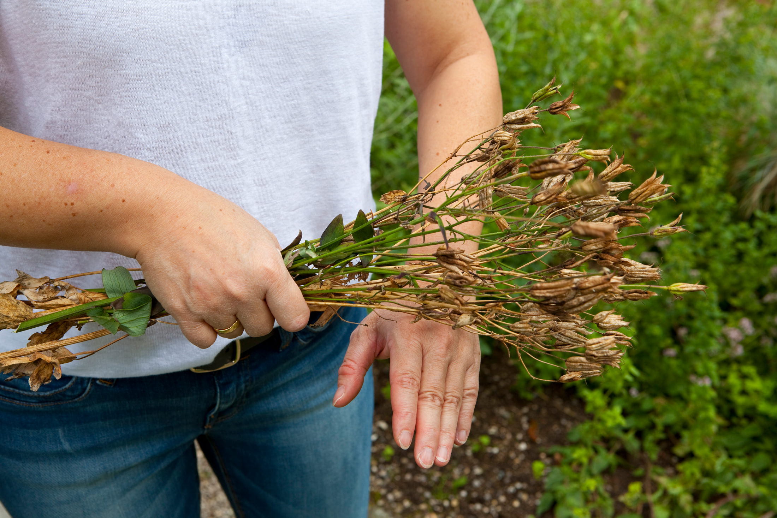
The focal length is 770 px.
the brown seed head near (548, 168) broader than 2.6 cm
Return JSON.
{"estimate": false}
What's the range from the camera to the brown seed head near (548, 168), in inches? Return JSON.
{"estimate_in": 20.7}
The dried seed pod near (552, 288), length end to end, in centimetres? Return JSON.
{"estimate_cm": 3.2}
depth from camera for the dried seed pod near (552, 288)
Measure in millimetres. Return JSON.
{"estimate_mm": 543}
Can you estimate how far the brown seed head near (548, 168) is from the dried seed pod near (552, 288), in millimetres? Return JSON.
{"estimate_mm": 85}
